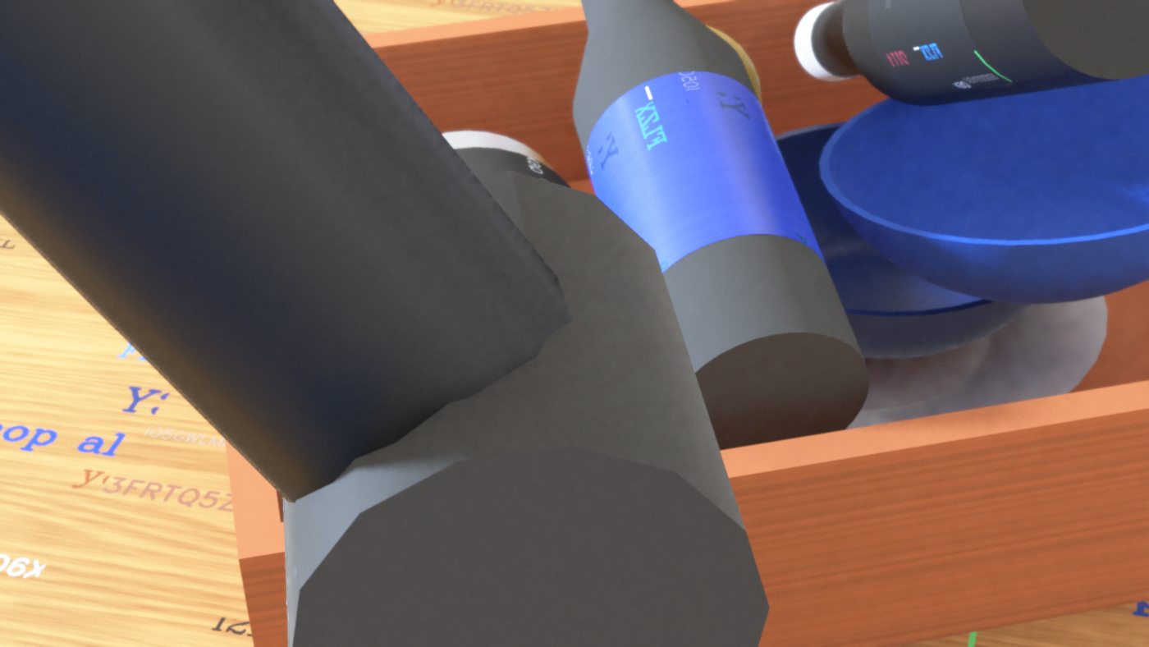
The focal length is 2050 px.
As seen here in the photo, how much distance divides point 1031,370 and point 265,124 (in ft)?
1.445

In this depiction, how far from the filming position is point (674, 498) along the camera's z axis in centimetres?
33.8

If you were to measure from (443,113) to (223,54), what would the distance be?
50.6 centimetres

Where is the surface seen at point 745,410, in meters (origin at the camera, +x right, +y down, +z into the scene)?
(0.050, 0.025, 0.595)

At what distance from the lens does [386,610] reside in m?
0.343

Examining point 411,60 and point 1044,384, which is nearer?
point 1044,384

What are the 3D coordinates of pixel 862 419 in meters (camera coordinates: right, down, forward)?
(0.096, 0.032, 0.684)

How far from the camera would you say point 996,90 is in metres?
0.643

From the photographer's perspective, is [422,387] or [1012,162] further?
[1012,162]

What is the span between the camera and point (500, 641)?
351 mm

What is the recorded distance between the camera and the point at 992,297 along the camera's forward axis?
0.651 meters

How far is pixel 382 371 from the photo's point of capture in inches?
13.14

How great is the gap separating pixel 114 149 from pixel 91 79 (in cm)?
1.1

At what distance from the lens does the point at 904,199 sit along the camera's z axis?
28.26 inches

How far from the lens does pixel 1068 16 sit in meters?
0.578

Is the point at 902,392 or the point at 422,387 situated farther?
the point at 902,392

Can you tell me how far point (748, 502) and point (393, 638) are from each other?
0.237 metres

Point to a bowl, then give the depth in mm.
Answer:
(1004, 190), 730 mm
